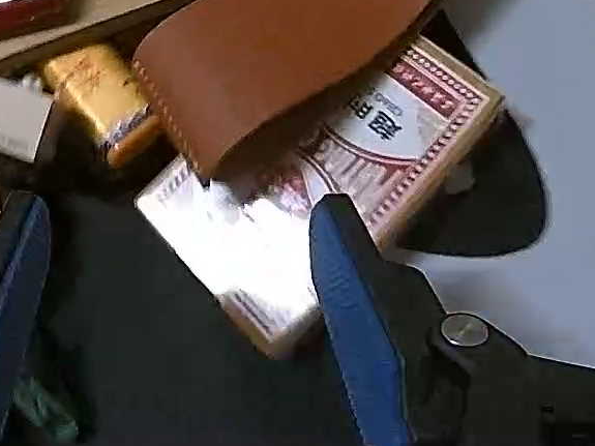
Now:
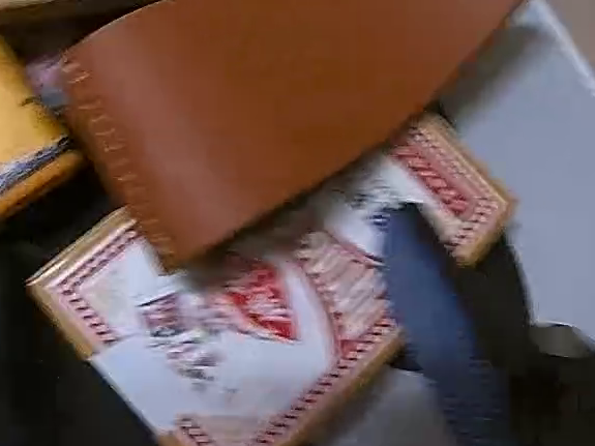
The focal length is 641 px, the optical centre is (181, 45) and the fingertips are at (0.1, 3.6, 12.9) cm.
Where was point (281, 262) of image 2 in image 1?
[303, 165]
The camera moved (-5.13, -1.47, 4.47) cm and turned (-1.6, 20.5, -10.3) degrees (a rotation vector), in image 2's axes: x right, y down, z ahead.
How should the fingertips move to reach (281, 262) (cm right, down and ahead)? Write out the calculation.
In image 1: (303, 165)
Lens distortion: small
Without the rotation = (303, 165) rotated by (1.6, -20.5, 10.3) degrees = (50, 146)
Shift in x = 50 − 281 = -231 px
Pixels from centre = 50 − 181 = -131 px
Depth = (focal length × move right − pixels from centre × move ahead) / shift = (641 × (-5.13) − (-131) × 4.47) / (-231) = (-3288.33 − (-585.57)) / (-231) = -2702.76 / (-231) = 11.7 cm
Right of the camera ≈ 1.9 cm
Down from the camera ≈ 4.2 cm
Offset = (right, down, depth) − fingertips = (1.9, 4.2, 11.7) − (0.1, 3.6, 12.9) = (1.8, 0.6, -1.2) cm
Between the fingers? yes
